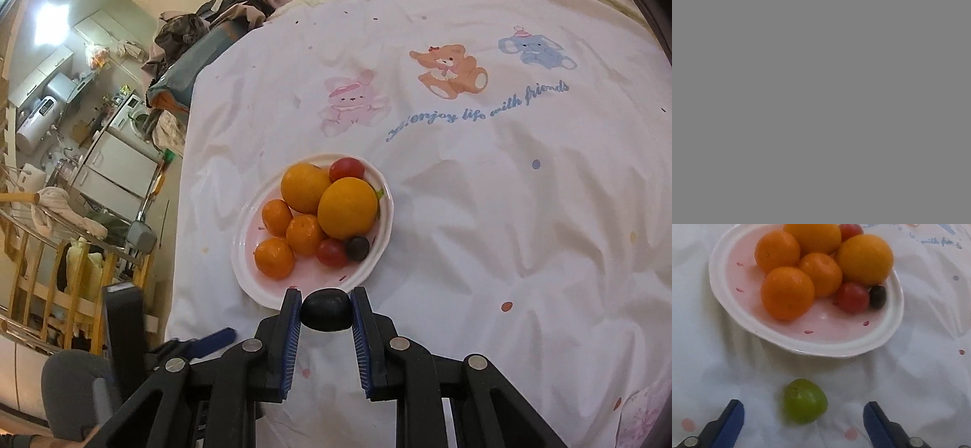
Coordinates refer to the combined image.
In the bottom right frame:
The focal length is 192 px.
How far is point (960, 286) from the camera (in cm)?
22.0
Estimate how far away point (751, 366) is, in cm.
14.5
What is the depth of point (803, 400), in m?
0.127
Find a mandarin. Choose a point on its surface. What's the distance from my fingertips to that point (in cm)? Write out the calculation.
Where the fingertips would meet: pixel (803, 403), depth ≈ 13.1 cm
Mandarin: pixel (787, 292), depth ≈ 13.6 cm
Forward = object depth - fingertip depth = 13.6 - 13.1 = 0.5 cm
Right of the fingertips ≈ -1.2 cm
Down from the fingertips ≈ -8.0 cm
Distance = √(forward² + right² + down²) = √(0.5² + (-1.2)² + (-8.0)²) = 8.1 cm
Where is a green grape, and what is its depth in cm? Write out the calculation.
Position in the image: (805, 401)
Opposite edges: (804, 378), (804, 424)
Span in the image = 424 - 378 = 46 px
Real span ≈ 3.3 cm
Distance = focal length · real span / span in the image = 192 · 3.3 / 46 = 13.8 cm
